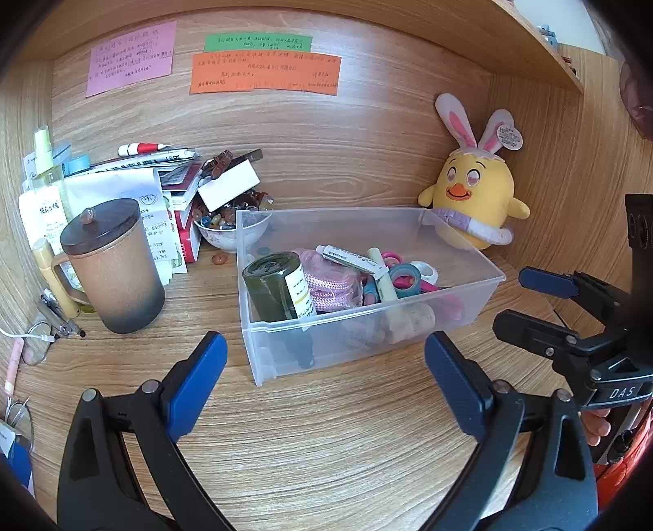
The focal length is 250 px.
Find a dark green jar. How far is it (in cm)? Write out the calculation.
Pixel: (272, 286)
Endpoints: (250, 297), (305, 280)
Span in the image = sqrt((305 - 250)^2 + (297 - 280)^2) = 58 px
True span ≈ 3.8 cm
Depth = focal length * true span / span in the image = 250 * 3.8 / 58 = 16.4 cm
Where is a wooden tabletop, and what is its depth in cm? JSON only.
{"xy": [327, 429], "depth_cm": 15.8}
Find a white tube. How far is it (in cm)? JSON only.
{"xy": [351, 257], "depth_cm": 25.3}
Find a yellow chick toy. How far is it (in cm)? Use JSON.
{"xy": [474, 196], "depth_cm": 32.4}
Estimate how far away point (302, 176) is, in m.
0.367
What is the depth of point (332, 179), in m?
0.385
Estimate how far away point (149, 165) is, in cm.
18.2
